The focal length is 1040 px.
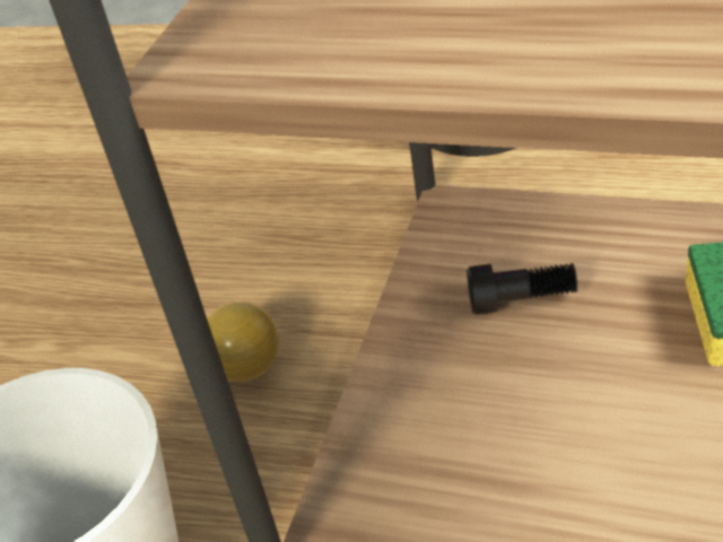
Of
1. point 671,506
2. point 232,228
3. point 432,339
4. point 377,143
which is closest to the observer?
point 671,506

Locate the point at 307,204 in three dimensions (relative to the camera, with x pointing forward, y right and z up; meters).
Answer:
(0.630, -0.032, 0.040)

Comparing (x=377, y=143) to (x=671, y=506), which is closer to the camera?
(x=671, y=506)

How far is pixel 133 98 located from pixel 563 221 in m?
0.337

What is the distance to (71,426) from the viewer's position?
1.383 feet

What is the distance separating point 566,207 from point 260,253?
0.176 metres

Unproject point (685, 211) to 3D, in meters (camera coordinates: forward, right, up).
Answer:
(0.562, 0.175, 0.032)

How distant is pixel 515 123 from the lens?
0.250 meters

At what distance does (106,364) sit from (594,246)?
26.6cm

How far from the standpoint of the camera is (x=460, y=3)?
29.4 centimetres

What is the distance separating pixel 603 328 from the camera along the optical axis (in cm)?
50.6

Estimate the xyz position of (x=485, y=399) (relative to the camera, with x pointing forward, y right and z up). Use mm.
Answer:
(483, 57, -60)

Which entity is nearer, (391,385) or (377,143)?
(391,385)

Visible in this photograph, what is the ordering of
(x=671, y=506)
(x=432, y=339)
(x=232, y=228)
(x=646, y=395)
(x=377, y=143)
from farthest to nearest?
(x=377, y=143)
(x=232, y=228)
(x=432, y=339)
(x=646, y=395)
(x=671, y=506)

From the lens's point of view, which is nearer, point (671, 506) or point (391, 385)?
point (671, 506)

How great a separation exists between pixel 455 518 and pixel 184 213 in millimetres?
288

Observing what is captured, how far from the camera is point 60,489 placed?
1.432 feet

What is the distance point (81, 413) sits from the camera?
41.8 cm

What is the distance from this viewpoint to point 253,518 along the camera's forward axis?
0.400 meters

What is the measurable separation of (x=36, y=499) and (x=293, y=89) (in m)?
0.244

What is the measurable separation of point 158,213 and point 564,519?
224mm

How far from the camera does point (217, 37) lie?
11.76 inches

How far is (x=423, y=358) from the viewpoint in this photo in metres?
0.508
